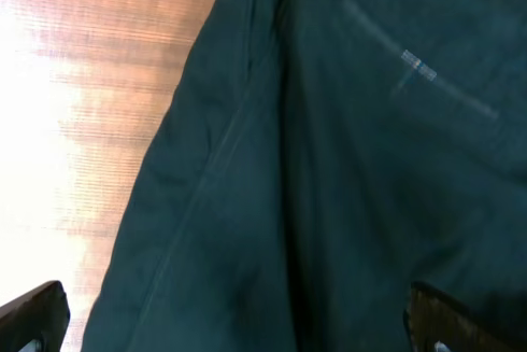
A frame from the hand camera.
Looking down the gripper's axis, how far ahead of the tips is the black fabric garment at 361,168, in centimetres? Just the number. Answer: 11.5
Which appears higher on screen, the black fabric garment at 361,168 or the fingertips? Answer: the black fabric garment at 361,168
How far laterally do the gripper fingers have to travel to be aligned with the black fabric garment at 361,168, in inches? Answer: right: 2.8
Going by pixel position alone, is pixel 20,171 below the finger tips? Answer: no
